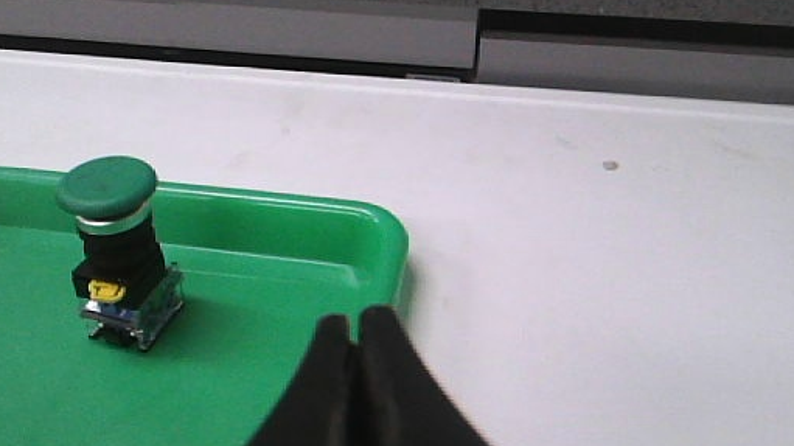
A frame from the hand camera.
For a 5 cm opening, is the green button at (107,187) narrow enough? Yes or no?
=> Yes.
